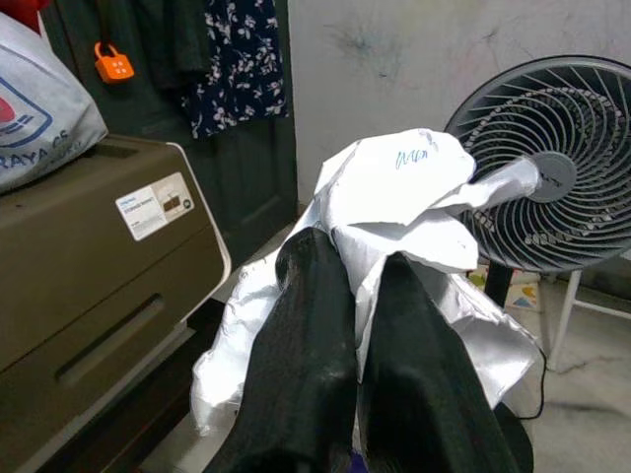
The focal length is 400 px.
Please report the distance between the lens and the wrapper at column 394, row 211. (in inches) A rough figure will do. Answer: 3in
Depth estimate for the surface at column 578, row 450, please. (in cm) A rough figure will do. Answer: 85cm
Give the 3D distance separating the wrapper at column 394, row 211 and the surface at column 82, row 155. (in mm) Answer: 562mm
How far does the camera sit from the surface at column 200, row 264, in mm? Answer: 525mm
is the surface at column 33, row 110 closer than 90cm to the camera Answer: Yes
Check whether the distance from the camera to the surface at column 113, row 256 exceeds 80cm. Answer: No
